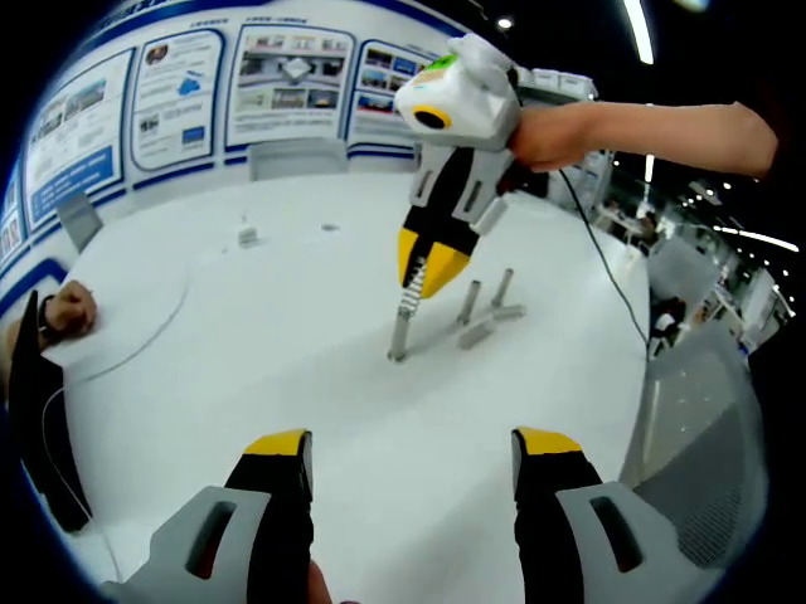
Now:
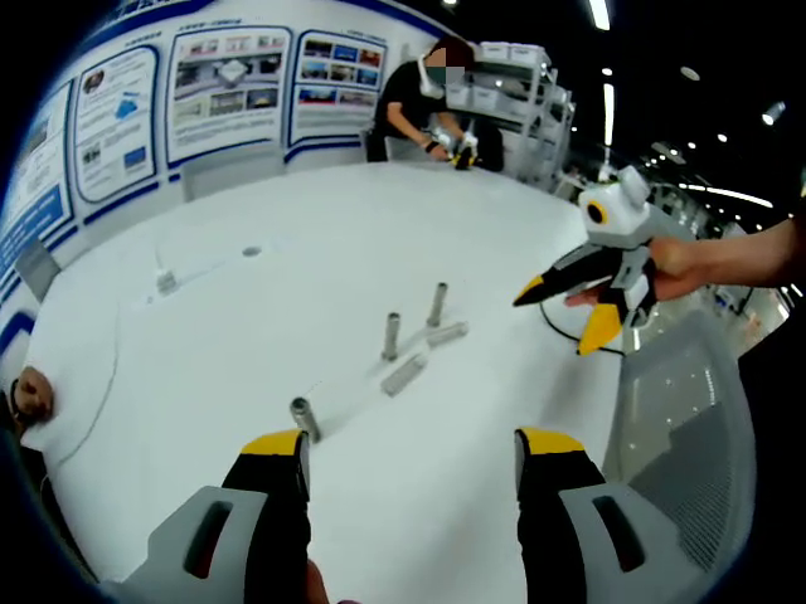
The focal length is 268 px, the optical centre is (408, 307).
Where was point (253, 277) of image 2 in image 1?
[333, 248]
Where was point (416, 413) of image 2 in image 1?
[483, 367]
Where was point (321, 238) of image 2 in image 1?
[392, 228]
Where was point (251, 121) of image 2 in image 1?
[310, 119]
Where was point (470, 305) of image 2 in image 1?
[523, 297]
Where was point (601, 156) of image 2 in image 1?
[640, 193]
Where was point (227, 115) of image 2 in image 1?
[288, 110]
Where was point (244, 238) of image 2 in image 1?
[319, 217]
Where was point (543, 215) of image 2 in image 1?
[583, 241]
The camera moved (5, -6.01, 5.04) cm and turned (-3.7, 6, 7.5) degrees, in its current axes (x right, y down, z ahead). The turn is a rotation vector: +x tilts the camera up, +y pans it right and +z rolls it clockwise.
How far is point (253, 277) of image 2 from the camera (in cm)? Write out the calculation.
In image 1: (333, 248)
Lens distortion: too large to triangulate
Estimated depth: about 35.3 cm
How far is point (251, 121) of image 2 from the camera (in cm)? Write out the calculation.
In image 1: (310, 119)
Lens distortion: too large to triangulate
Estimated depth: about 135.2 cm
